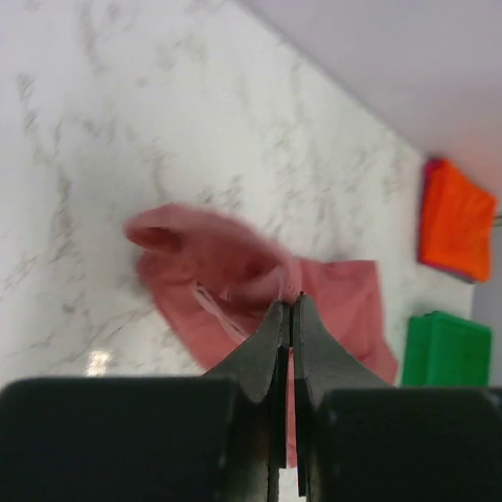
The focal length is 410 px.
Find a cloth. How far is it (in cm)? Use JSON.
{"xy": [458, 209], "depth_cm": 81.6}
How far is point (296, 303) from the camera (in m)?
0.136
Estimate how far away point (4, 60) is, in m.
0.358
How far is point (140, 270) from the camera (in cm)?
43.2
